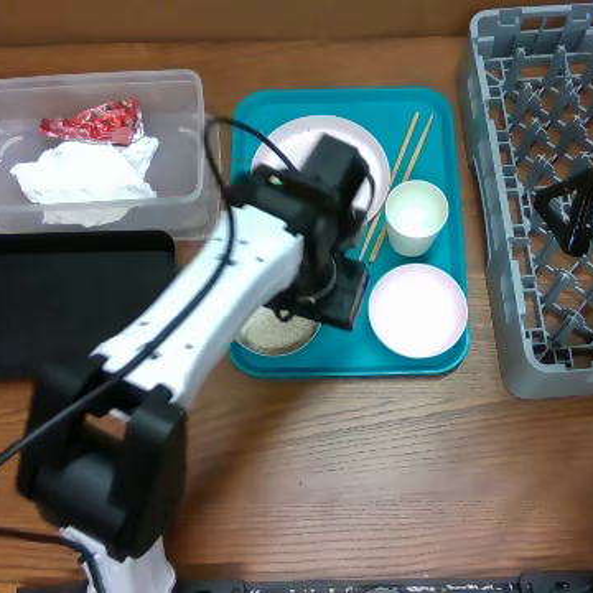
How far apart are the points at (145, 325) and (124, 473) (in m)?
0.093
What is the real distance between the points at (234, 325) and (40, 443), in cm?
14.9
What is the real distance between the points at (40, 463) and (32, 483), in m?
0.020
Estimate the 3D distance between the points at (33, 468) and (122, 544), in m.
0.075
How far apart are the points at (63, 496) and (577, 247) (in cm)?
40.5
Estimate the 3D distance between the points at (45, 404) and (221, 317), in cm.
12.1
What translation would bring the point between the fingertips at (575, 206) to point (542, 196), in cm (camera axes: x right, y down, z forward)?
-4.0, -0.4, -3.8
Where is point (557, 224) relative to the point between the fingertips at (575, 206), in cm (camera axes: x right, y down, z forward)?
-3.3, 2.1, -5.6
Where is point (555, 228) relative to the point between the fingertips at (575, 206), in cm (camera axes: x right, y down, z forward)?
-3.6, 2.5, -6.3
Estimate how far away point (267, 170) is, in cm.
58.7
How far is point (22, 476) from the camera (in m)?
0.471
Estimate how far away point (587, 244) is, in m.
0.581
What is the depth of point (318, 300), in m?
0.733
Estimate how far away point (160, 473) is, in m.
0.448
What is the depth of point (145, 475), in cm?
43.7
